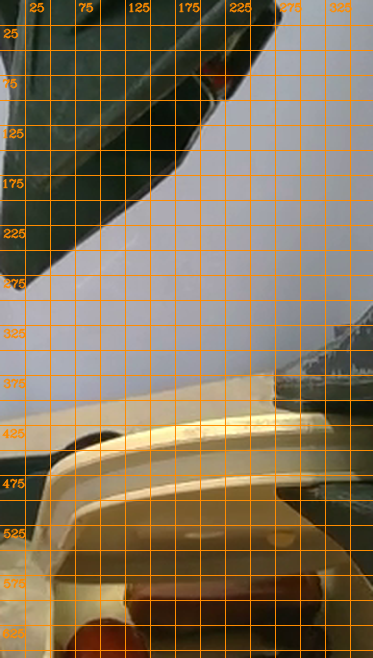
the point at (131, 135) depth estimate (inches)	11.2
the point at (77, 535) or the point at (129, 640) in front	point at (77, 535)
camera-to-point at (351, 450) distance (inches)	4.6
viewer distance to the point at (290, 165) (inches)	26.1
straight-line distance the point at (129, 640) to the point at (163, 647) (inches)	1.5
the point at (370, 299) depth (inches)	27.8
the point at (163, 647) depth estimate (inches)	11.0
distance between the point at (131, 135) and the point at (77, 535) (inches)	6.8
